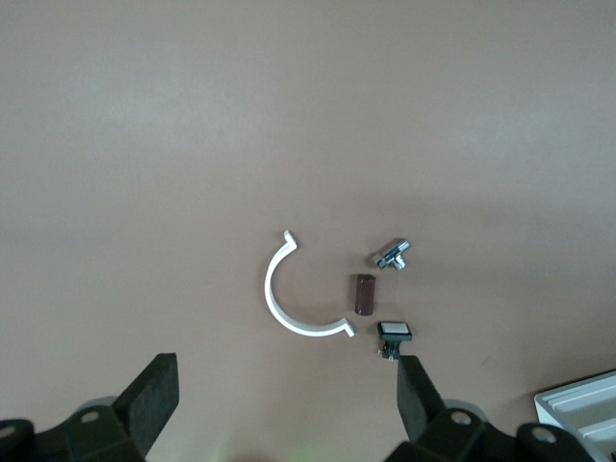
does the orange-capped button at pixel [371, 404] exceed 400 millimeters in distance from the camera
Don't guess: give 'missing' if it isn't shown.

missing

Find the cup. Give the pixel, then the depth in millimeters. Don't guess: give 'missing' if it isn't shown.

missing

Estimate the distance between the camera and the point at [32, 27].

512 millimeters, roughly.

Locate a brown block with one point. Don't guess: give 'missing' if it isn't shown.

[363, 294]

